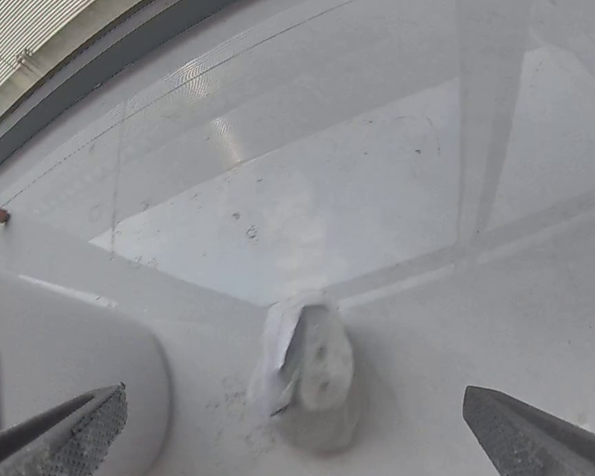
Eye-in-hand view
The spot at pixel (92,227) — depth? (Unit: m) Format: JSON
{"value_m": 0.424}
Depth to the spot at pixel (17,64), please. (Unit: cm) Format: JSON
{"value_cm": 54.4}
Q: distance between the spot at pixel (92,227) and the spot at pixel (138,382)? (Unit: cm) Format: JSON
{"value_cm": 24.2}
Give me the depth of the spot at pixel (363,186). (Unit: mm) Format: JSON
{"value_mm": 300}
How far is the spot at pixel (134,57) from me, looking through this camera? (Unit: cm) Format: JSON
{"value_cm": 52.3}
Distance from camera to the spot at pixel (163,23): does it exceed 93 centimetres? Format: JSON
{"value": false}
